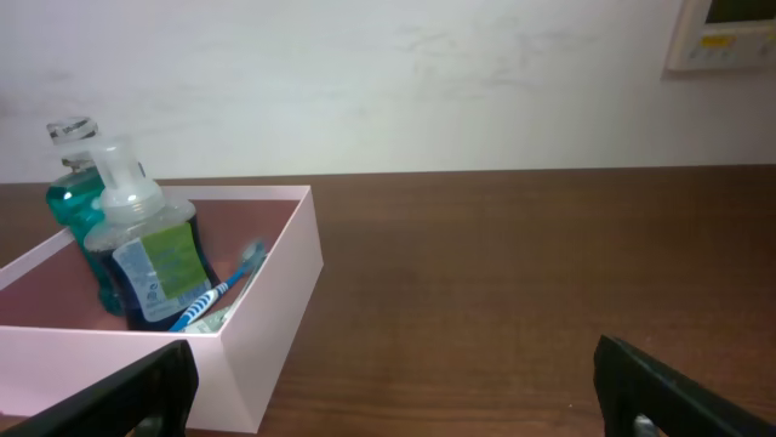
<question>From the tips of the fingers, how far forward along the approach axis is the blue toothbrush?</question>
<answer>20.4 cm.</answer>
<question>fingertips to the teal bottle, forward component along the gripper's pointing direction only?</question>
<answer>21.5 cm.</answer>
<question>to reach the teal bottle do the jaws go right? Answer yes or no.</question>
<answer>No.</answer>
<question>Left or right: which way must the jaws travel to line up with the blue toothbrush?</question>
<answer>Left.</answer>
